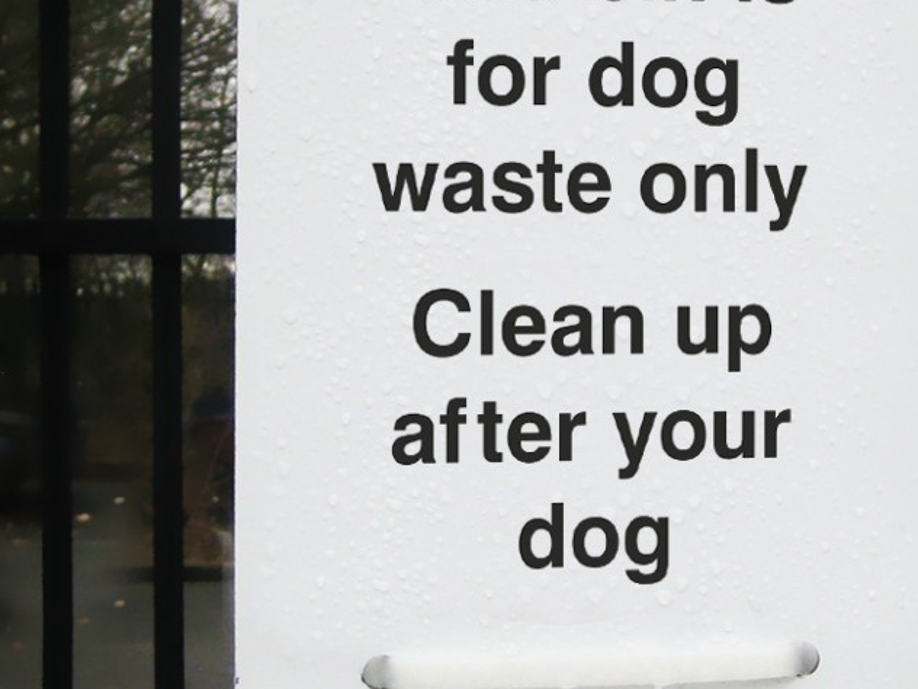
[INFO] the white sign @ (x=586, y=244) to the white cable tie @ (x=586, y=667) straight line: 0.12 m
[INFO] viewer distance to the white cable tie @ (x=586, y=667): 0.58 m
